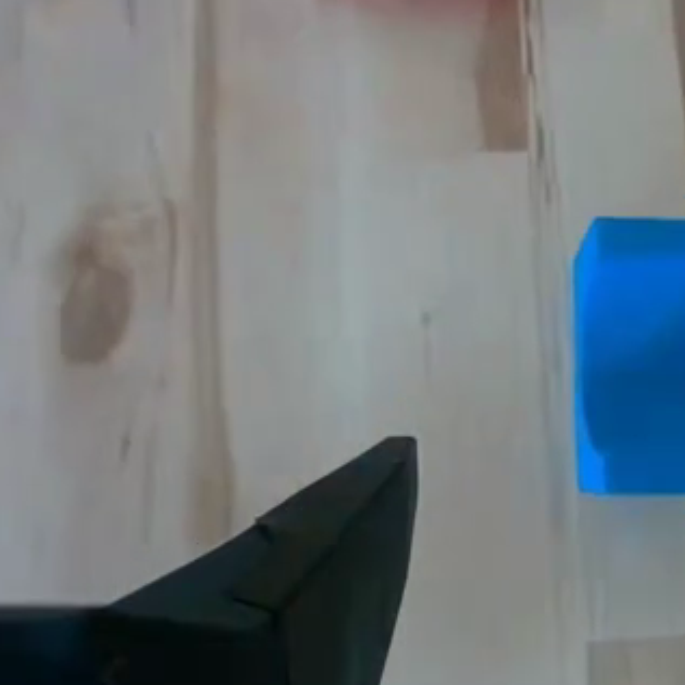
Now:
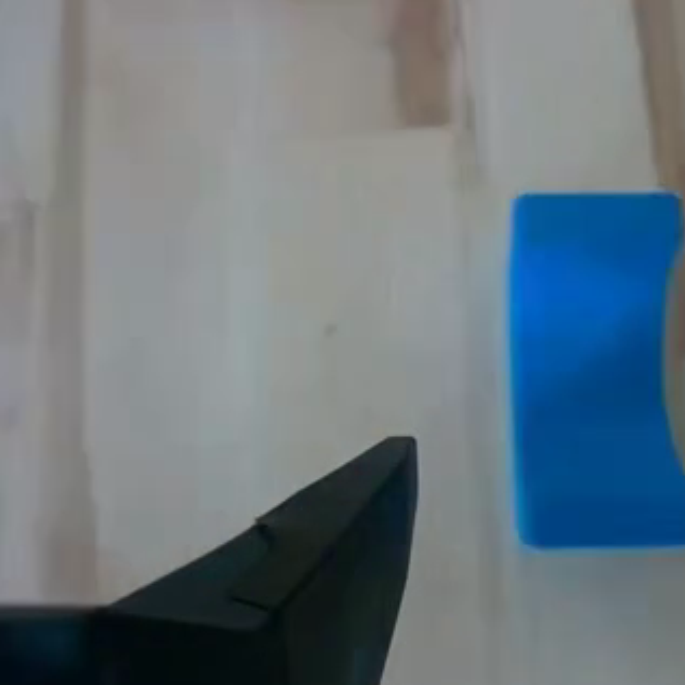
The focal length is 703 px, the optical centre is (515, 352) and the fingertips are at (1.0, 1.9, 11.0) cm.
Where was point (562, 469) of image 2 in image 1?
[622, 434]
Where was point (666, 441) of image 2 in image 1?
out of view
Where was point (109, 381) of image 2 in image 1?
[242, 354]
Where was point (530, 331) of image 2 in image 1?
[595, 329]
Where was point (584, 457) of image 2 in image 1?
[640, 425]
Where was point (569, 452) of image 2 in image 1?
[627, 421]
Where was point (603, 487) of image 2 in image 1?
[655, 448]
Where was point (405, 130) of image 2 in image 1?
[485, 154]
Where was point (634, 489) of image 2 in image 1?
[678, 451]
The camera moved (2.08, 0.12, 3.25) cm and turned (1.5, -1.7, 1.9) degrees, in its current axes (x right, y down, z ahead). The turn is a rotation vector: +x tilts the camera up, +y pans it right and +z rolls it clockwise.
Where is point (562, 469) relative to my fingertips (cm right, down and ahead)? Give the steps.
Same point in image 1: (622, 434)
Lens distortion: small
Corrected for the turn = (622, 434) rotated by (-1.5, 1.7, -1.9) degrees = (647, 449)
Parallax in x = 647 - 562 = 85 px
Pixels from centre = 647 - 515 = 132 px
Depth = (focal length * move right - pixels from centre * move ahead) / parallax = (703 * 2.08 - 132 * 3.25) / 85 = (1462.24 - 429) / 85 = 1033.24 / 85 = 12.2 cm
Right of the camera = (x - centre x) * depth / focal length = (562 - 515) * 12.2 / 703 = 0.8 cm
Down from the camera = (y - centre y) * depth / focal length = (469 - 352) * 12.2 / 703 = 2.0 cm
From the fingertips = (right, down, depth) - fingertips = (0.8, 2.0, 12.2) - (1.0, 1.9, 11.0) = (-0.2, 0.1, 1.2) cm
Between the fingers? maybe
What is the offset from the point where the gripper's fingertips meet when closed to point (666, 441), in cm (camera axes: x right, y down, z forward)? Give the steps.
Same point in image 1: out of view, so can't triangulate
Depth ~ 13.2 cm
Right of the camera = (x - centre x) * depth / focal length = (666 - 515) * 13.2 / 703 = 2.8 cm
Down from the camera = (y - centre y) * depth / focal length = (441 - 352) * 13.2 / 703 = 1.7 cm
From the fingertips = (right, down, depth) - fingertips = (2.8, 1.7, 13.2) - (1.0, 1.9, 11.0) = (1.8, -0.2, 2.2) cm
Between the fingers? no
